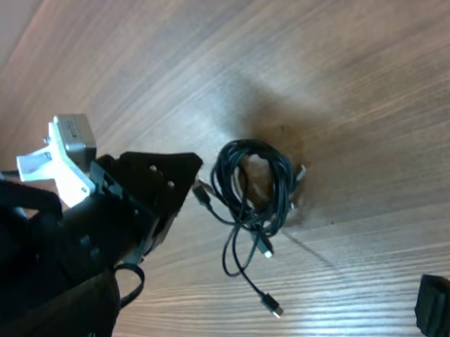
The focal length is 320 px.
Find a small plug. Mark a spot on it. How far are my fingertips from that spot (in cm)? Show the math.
Where the fingertips would meet: at (272, 290), depth ≈ 9.5 cm
Small plug: at (269, 302), depth ≈ 37.3 cm
Ahead = object depth − fingertip depth = 37.3 − 9.5 = 27.8 cm
Right of the fingertips ≈ -0.5 cm
Down from the fingertips ≈ 11.6 cm
Distance = √(ahead² + right² + down²) = √(27.8² + (-0.5)² + 11.6²) = 30.1 cm
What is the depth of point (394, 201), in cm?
27.9
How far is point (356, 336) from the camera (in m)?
0.328
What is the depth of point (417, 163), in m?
0.263
